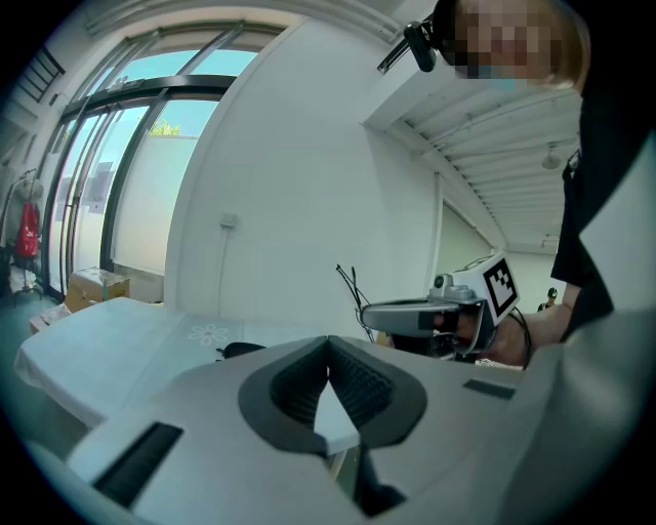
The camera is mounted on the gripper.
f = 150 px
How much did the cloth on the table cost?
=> The photo can't show its price.
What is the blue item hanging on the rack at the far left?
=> The item hanging at the far left is red, not blue, and it looks like a bag or a piece of clothing.
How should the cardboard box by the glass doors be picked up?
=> Open the jaws wide and grip it firmly by opposite sides, or use two hands if it is too wide, keeping it level as it is lifted.
In terms of distance from the camera, does the point at column 403, row 191 exceed the spot near column 241, row 350?
=> yes
Work out how far the point at column 327, row 312 is from the camera's viewpoint. (Unit: cm) Leave out the unit.
=> 112.5
Out of the point at column 461, row 245 and the point at column 329, row 210, which one is the farther away?
=> point at column 461, row 245
At what distance from the camera does the point at column 347, row 308 appear? (Unit: cm) Leave out the unit.
=> 118.5
